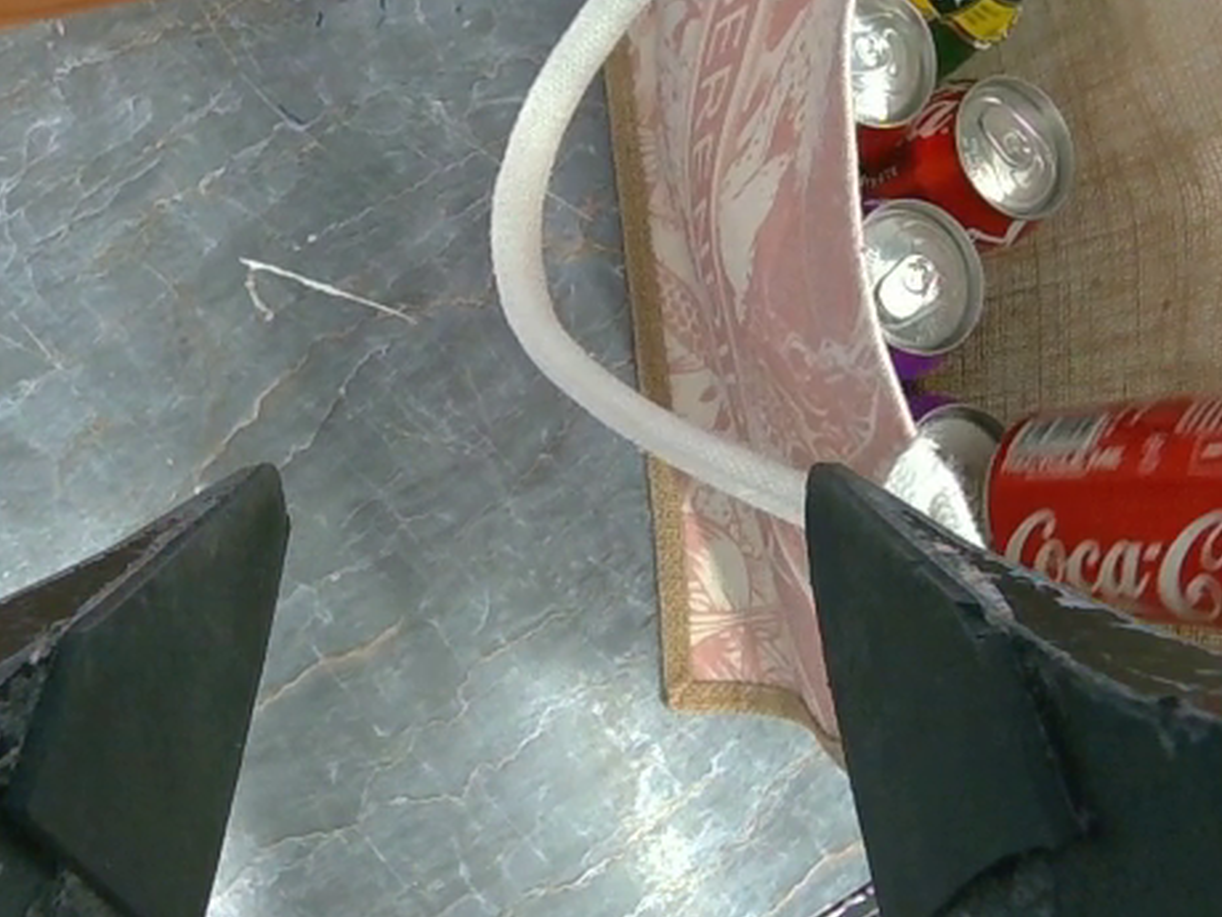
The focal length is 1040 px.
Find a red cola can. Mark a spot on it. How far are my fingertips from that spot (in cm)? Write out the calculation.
Where the fingertips would meet: pixel (539, 480), depth ≈ 14.9 cm
Red cola can: pixel (1162, 506), depth ≈ 26.7 cm
Ahead = object depth - fingertip depth = 26.7 - 14.9 = 11.8 cm
Right of the fingertips ≈ 16.0 cm
Down from the fingertips ≈ 2.2 cm
Straight-line distance = sqrt(ahead^2 + right^2 + down^2) = sqrt(11.8^2 + 16.0^2 + 2.2^2) = 20.0 cm
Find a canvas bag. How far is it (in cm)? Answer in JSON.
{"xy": [1204, 35], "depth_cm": 34.4}
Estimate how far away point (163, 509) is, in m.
0.369
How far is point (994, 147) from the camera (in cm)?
36.7
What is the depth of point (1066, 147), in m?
0.379
